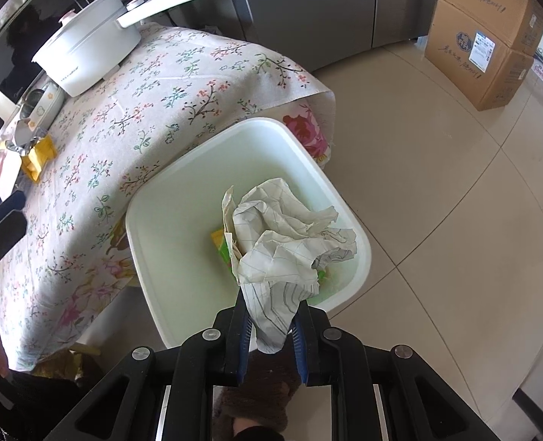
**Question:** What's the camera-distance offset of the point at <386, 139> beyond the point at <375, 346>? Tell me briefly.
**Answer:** About 13.0 centimeters.

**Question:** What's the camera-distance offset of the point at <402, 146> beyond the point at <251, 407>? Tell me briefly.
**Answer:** About 20.8 centimeters.

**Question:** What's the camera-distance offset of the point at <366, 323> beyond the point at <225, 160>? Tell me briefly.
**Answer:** About 11.5 centimeters.

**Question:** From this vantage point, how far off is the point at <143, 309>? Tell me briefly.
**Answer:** Around 48.3 centimeters.

